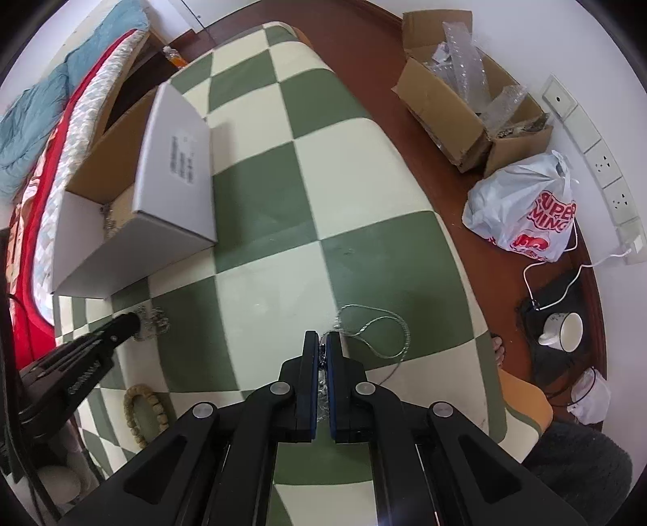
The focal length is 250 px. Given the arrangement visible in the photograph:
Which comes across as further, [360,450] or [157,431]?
[157,431]

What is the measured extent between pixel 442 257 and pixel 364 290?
0.162 feet

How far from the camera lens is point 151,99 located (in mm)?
123

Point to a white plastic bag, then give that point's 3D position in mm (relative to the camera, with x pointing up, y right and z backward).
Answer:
(525, 214), at (124, 414, -368)

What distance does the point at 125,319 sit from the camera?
16.2 cm

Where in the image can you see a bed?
[41,141]

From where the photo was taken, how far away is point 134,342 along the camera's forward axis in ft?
0.58

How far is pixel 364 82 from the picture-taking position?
64.8cm

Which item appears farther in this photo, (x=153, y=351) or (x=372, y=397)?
(x=153, y=351)

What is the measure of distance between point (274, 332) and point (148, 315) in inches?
4.83

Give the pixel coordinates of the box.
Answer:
(134,226)

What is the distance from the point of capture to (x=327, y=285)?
0.14 m

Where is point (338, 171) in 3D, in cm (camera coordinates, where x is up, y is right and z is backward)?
(6.6, 1.1, -15.0)

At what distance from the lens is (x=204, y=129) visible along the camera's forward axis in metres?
0.17

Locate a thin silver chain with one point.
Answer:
[384,331]

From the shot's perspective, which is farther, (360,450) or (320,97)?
(320,97)

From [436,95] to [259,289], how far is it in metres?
0.58

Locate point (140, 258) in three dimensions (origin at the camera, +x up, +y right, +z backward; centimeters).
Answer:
(1.2, -12.7, -14.2)

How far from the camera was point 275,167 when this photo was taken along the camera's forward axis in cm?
16.1

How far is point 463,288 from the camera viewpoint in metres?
0.13

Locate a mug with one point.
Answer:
(562, 328)

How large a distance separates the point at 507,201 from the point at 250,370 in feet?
1.80
